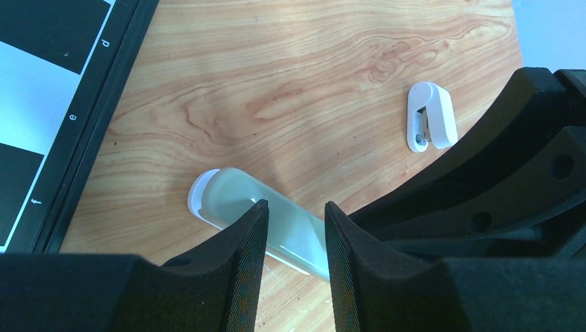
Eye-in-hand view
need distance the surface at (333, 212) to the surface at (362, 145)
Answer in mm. 148 millimetres
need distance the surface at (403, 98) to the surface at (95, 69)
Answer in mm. 261 millimetres
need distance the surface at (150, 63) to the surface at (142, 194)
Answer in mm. 70 millimetres
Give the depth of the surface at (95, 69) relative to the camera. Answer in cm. 13 centimetres
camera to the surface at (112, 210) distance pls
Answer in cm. 15 centimetres
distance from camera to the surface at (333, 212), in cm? 12 centimetres
